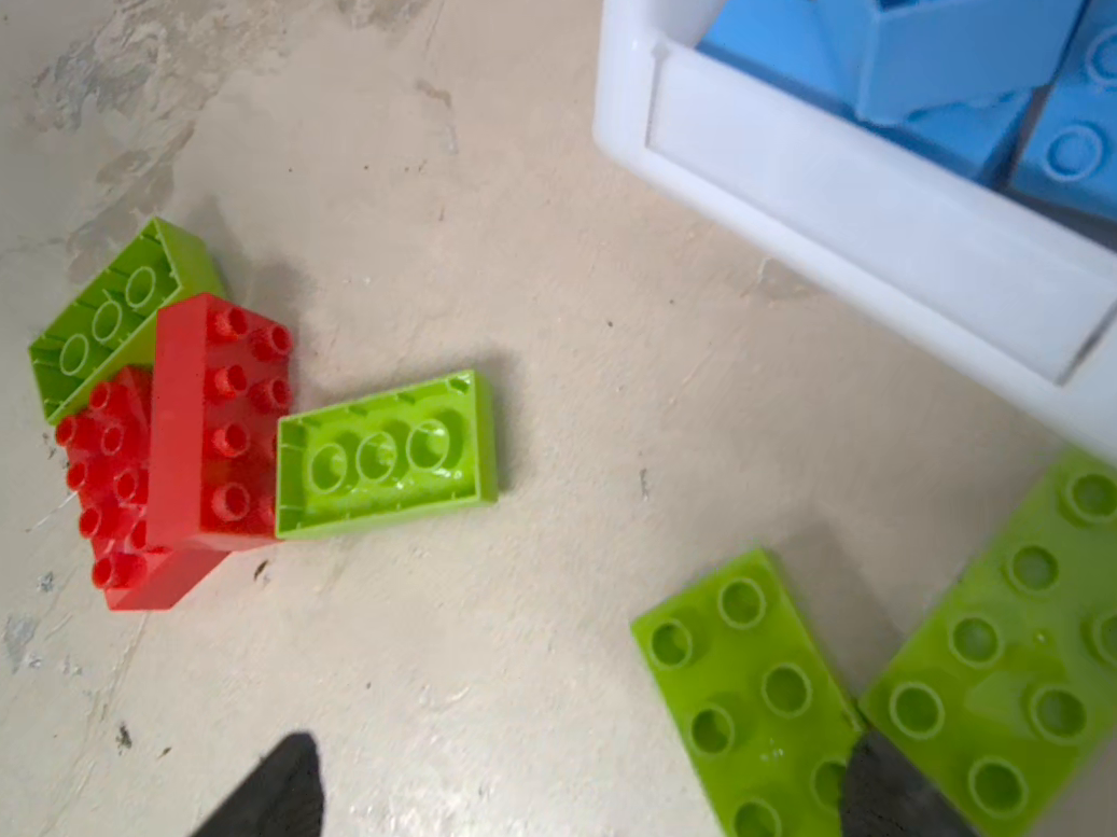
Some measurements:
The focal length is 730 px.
### Numbering them 1 and 2 from the right in this photo, which gets number 1, the red studded lego located at [219, 389] or the green lego located at [764, 712]?
The green lego.

### If you ran a tape measure from the lens to each object, which of the red studded lego located at [219, 389] or the green lego located at [764, 712] would give the larger reading?
The red studded lego.

### When painting this scene from back to front, would the red studded lego located at [219, 389] be painted before the green lego located at [764, 712]?
Yes.

### Would sliding the green lego located at [764, 712] a little rightward in the image bring it nearer to the red studded lego located at [219, 389]?
No.

### Taking the top-left corner as the origin, which would have the maximum y pixel coordinate, the green lego located at [764, 712] or the red studded lego located at [219, 389]?
The green lego.

